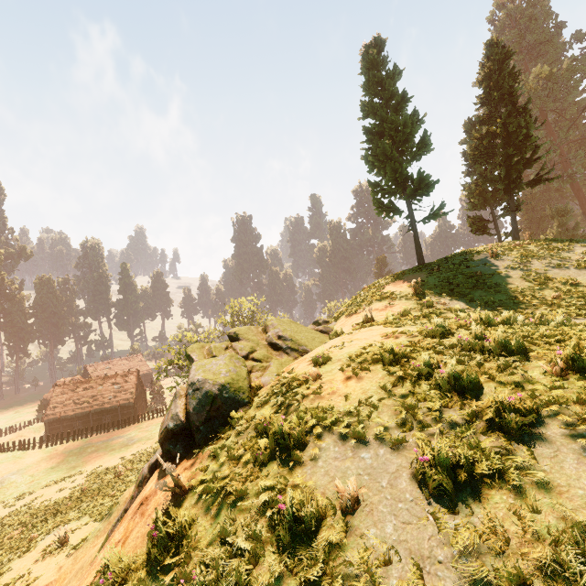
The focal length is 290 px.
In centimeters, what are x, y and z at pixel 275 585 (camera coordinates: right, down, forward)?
(-20, 330, 330)

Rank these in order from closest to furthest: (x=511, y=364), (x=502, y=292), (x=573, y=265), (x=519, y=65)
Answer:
(x=511, y=364), (x=502, y=292), (x=573, y=265), (x=519, y=65)

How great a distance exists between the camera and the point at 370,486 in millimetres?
3824

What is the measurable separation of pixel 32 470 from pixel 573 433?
42.7 m

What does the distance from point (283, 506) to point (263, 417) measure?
220 centimetres

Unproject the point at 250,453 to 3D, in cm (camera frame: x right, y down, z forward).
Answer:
(-77, 291, 530)

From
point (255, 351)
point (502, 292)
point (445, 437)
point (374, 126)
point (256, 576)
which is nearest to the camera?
point (256, 576)

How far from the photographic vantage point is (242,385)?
24.1 ft

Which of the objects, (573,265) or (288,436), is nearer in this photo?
(288,436)

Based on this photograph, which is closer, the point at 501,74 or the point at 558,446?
the point at 558,446

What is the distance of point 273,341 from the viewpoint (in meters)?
10.8

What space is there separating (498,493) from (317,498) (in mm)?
2106

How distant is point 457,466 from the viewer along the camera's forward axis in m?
3.67

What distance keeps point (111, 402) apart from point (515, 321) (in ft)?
181

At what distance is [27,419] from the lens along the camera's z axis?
5416 centimetres

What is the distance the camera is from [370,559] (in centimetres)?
307

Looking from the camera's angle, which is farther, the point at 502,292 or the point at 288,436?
the point at 502,292

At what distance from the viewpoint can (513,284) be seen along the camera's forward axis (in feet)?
45.9

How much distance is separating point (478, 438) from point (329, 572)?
8.15 ft

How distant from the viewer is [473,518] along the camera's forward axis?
3.12 metres

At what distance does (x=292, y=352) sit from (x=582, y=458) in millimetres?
7780

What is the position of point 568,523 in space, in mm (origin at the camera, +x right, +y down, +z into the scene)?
(2672, 2237, 2846)

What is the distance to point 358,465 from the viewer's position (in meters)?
4.16
